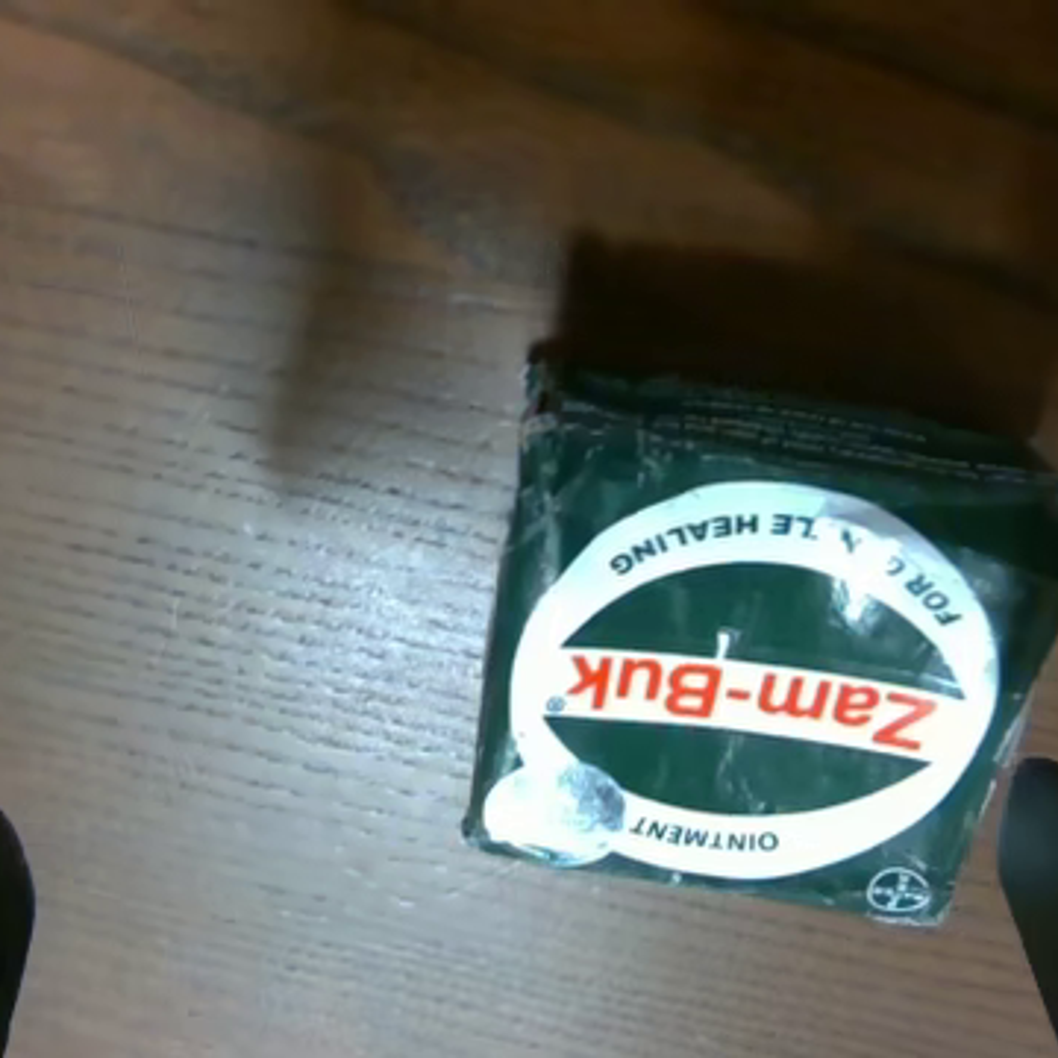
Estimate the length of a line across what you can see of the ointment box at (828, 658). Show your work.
Real size ≈ 6.1 cm
Edges: (493, 604), (1030, 691)
Apparent size = √((1030 − 493)² + (691 − 604)²) = 544 px
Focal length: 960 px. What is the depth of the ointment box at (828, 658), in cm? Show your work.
Distance = focal length × real size / apparent size = 960 × 6.1 / 544 = 10.8 cm
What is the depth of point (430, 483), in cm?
13.1
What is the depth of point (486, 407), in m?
0.126
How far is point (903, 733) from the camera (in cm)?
11.1
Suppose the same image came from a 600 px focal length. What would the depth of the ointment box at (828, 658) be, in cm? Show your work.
Distance = focal length × real size / apparent size = 600 × 6.1 / 544 = 6.7 cm
